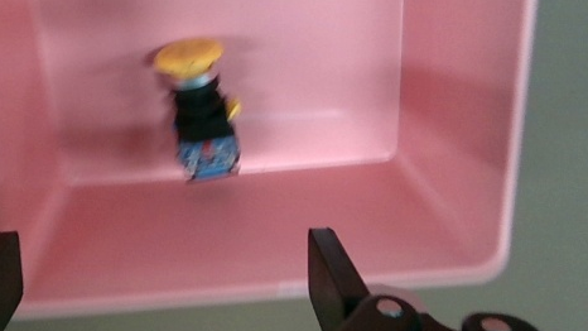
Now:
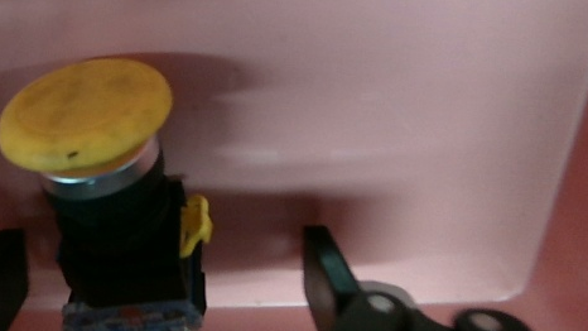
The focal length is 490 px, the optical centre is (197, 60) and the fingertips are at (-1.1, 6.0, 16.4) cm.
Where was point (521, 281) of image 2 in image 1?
[393, 147]
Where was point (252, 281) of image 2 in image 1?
[259, 157]
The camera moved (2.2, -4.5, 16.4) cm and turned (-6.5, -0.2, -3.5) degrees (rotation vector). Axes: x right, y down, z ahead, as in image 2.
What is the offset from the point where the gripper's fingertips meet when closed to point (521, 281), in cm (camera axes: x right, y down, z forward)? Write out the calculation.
In image 1: (393, 147)
Lens distortion: small
Corrected for the turn = (393, 147) rotated by (6.5, 0.2, 3.5) degrees = (388, 102)
Disparity in y = 102 - 281 = -179 px
Pixels from centre = 102 - 60 = 42 px
Depth = (focal length * move down - pixels from centre * move ahead) / disparity = (490 * (-4.5) - 42 * 16.4) / (-179) = (-2205 - 688.8) / (-179) = -2893.8 / (-179) = 16.2 cm
Right of the camera: about 10.9 cm
Down from the camera: about 7.4 cm
From the fingertips = (right, down, depth) - fingertips = (10.9, 7.4, 16.2) - (-1.1, 6.0, 16.4) = (12.0, 1.4, -0.2) cm
Between the fingers? no
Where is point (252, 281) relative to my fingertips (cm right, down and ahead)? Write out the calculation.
In image 1: (259, 157)
Lens distortion: small
Corrected for the turn = (259, 157) rotated by (6.5, 0.2, 3.5) degrees = (255, 104)
Disparity in y = 104 - 281 = -177 px
Pixels from centre = 104 - 60 = 44 px
Depth = (focal length * move down - pixels from centre * move ahead) / disparity = (490 * (-4.5) - 44 * 16.4) / (-177) = (-2205 - 721.6) / (-177) = -2926.6 / (-177) = 16.5 cm
Right of the camera = (x - centre x) * depth / focal length = (252 - 197) * 16.5 / 490 = 1.9 cm
Down from the camera = (y - centre y) * depth / focal length = (281 - 60) * 16.5 / 490 = 7.4 cm
From the fingertips = (right, down, depth) - fingertips = (1.9, 7.4, 16.5) - (-1.1, 6.0, 16.4) = (3.0, 1.4, 0.1) cm
Between the fingers? maybe
